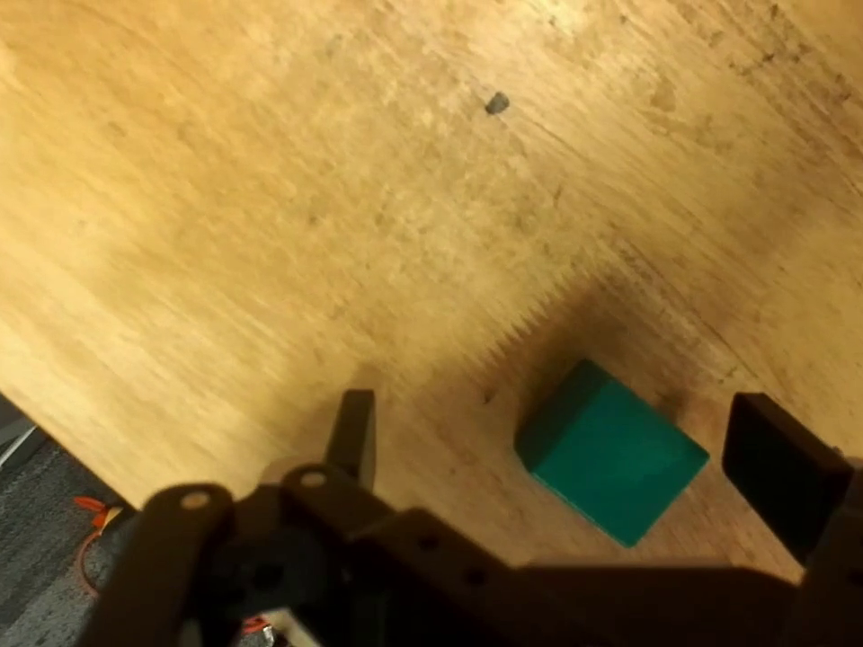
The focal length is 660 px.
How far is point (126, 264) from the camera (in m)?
0.175
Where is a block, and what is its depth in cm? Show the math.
Position in the image: (618, 458)
Endpoints: (542, 400), (670, 503)
Size in the image = √((670 - 542)² + (503 - 400)²) = 164 px
Real size ≈ 4.1 cm
Distance = focal length × real size / size in the image = 660 × 4.1 / 164 = 16.5 cm
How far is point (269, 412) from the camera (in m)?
0.182
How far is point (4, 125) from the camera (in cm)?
16.9
